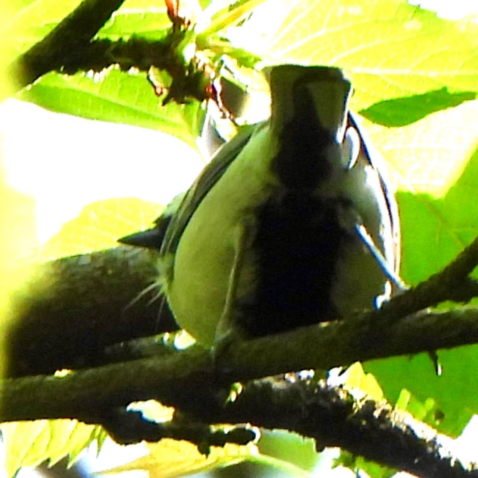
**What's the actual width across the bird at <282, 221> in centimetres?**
roughly 6.3 cm

